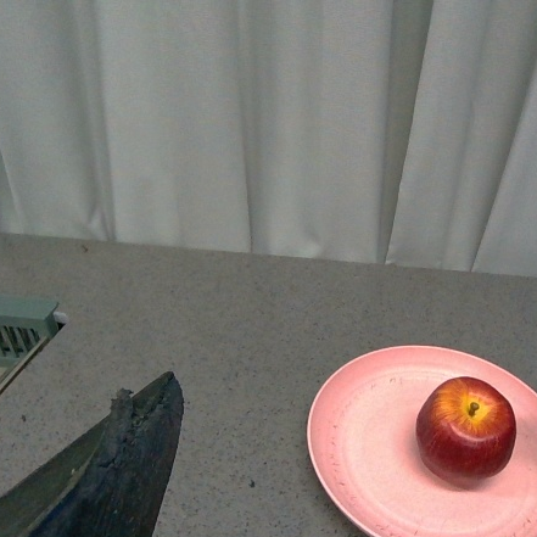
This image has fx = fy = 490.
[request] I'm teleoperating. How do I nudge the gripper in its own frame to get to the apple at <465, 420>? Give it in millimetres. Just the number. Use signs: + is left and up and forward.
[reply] (-91, -198, +195)
